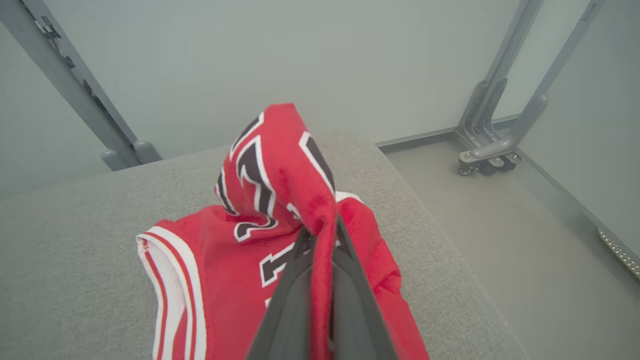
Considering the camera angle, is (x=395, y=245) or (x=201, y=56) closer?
(x=395, y=245)

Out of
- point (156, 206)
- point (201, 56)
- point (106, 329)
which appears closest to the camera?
point (106, 329)

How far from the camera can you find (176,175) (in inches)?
11.63

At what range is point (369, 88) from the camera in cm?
58.7

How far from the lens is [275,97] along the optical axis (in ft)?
1.843

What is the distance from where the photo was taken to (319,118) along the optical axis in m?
0.618

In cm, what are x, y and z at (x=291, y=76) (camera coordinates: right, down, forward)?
(-6.0, -26.6, 53.6)

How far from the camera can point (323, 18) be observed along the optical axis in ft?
1.548

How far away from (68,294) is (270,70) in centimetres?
48.7

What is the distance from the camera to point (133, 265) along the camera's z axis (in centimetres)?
21.4

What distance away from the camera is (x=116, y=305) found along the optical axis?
19.1 cm

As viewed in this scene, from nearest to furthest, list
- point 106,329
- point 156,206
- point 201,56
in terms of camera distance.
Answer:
1. point 106,329
2. point 156,206
3. point 201,56

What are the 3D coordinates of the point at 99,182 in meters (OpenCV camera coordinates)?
(-0.279, -0.020, 0.308)

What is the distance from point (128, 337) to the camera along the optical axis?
0.175 metres

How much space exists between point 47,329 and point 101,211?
0.125 metres

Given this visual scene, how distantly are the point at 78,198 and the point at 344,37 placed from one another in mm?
521

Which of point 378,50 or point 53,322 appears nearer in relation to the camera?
point 53,322

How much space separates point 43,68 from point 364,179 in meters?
0.614

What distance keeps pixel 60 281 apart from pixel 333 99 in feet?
1.832

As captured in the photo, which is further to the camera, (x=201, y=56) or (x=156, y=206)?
(x=201, y=56)

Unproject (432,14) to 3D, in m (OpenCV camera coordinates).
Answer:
(0.236, -0.384, 0.502)

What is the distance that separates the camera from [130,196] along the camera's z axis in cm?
28.0

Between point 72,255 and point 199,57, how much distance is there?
0.413 metres
